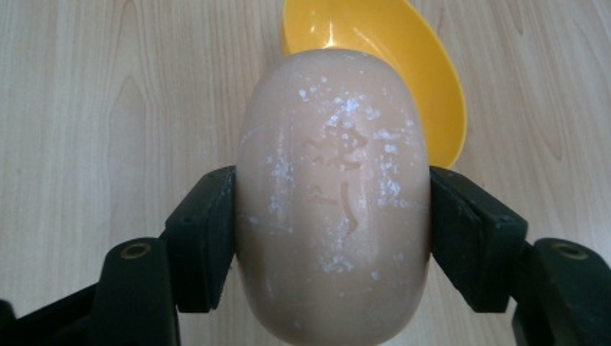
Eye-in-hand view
Q: Quick one: depth of the spot at (49, 291), in meters?
A: 0.173 m.
Q: What's the z-distance of the shallow yellow dish at (404, 58) from the camera, in meters?
A: 0.182 m.
Q: Which object lies further away from the lens, the spot at (373, 153) or the spot at (588, 105)?
A: The spot at (588, 105).
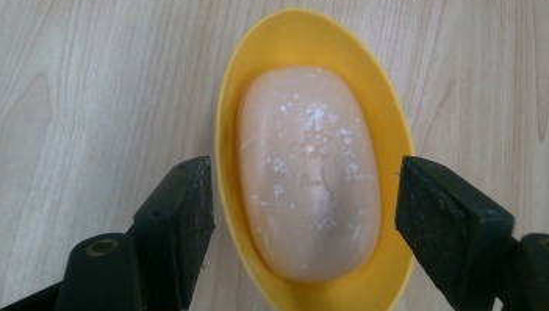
Q: Quick one: depth of the dish at (308, 22), in meters?
A: 0.144 m.
Q: What's the z-distance of the soap at (308, 171) from the camera, in meters?
A: 0.118 m.
Q: Which object lies further away from the lens, the spot at (77, 171) or the spot at (520, 2)?
A: The spot at (520, 2).
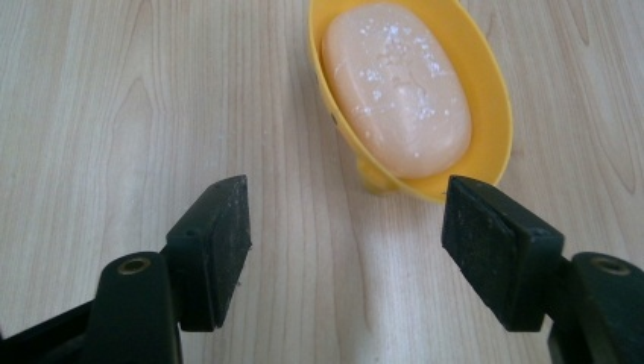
Q: Quick one: depth of the spot at (32, 288), in meters?
A: 0.166 m.
Q: What's the z-distance of the yellow oval dish at (489, 84) from the camera, in meters?
A: 0.150 m.
